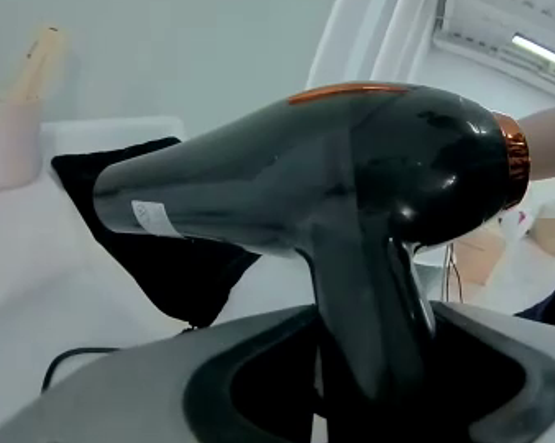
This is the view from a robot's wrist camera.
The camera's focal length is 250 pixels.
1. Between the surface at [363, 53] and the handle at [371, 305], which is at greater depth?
the surface at [363, 53]
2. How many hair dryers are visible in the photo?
One
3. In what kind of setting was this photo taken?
Indoors, in a room
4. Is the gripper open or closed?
Closed around an object
